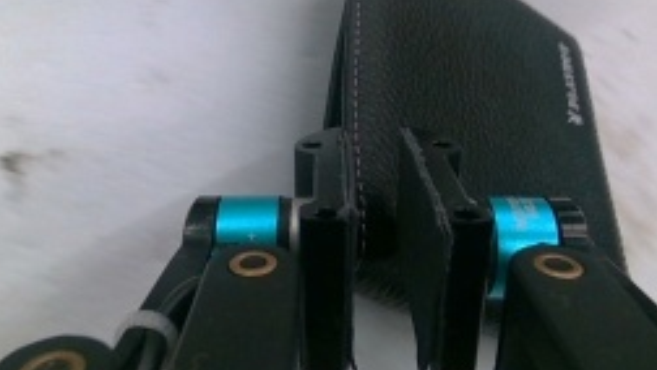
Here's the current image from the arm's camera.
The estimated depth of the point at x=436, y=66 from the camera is 15.2 cm.
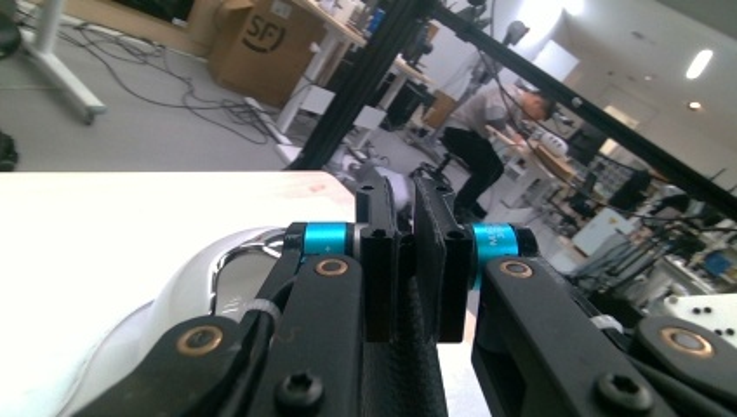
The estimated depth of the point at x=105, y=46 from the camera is 198.9 cm.
